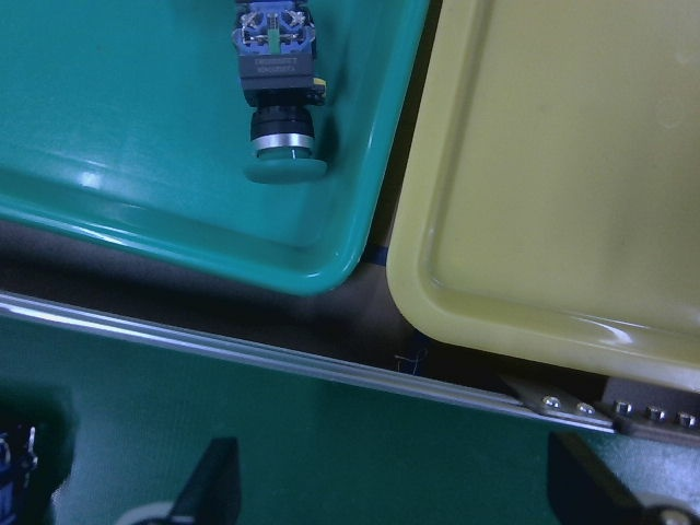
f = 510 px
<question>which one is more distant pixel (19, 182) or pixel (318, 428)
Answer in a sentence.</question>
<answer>Pixel (19, 182) is the farther one.</answer>
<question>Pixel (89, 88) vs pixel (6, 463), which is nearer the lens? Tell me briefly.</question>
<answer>Going with pixel (6, 463).</answer>
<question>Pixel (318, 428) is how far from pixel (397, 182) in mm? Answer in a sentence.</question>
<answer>It comes to 127 mm.</answer>
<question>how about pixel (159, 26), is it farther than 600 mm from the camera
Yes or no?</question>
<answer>No</answer>
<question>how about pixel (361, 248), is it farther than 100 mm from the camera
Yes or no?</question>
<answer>Yes</answer>
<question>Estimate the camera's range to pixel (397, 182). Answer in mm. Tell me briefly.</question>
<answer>Estimated at 259 mm.</answer>
